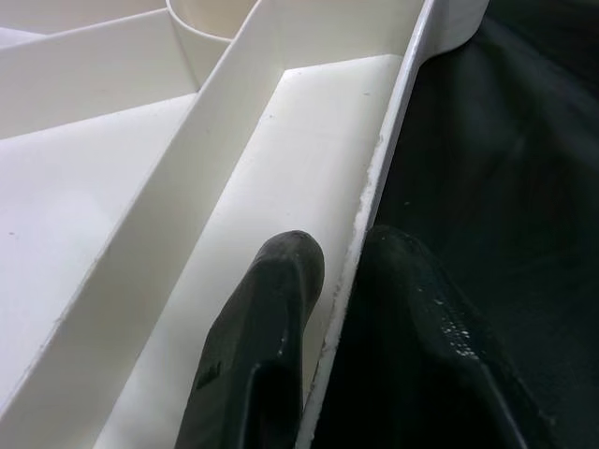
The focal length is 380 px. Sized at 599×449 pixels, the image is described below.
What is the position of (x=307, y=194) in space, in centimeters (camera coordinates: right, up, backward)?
(0.1, 1.1, -14.9)

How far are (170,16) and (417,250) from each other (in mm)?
153

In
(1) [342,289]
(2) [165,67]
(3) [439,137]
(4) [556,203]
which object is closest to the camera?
(1) [342,289]

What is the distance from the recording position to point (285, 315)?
64 mm

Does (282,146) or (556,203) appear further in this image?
(282,146)

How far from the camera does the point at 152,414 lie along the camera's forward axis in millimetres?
120

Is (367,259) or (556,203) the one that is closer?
(367,259)

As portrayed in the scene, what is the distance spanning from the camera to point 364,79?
6.90 inches

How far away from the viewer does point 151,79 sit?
0.586 feet

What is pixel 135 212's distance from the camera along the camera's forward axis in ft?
0.416

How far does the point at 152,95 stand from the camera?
18.6cm

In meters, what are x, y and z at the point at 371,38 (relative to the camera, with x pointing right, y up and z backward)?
(0.031, 0.086, -0.178)

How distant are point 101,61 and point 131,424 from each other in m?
0.161

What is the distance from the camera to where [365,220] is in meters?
0.091

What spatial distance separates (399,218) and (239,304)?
7.8 centimetres

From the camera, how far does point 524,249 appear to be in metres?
0.115

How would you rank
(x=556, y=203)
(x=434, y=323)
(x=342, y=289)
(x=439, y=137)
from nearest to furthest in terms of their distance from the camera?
1. (x=434, y=323)
2. (x=342, y=289)
3. (x=556, y=203)
4. (x=439, y=137)

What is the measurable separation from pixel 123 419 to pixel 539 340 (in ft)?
0.416

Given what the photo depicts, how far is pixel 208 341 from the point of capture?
6.8 centimetres

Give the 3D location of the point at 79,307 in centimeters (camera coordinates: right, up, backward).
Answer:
(-6.1, -2.3, -10.2)

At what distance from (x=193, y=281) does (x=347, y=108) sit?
0.324ft

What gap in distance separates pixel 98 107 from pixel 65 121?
0.030 m

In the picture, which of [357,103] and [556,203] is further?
[357,103]
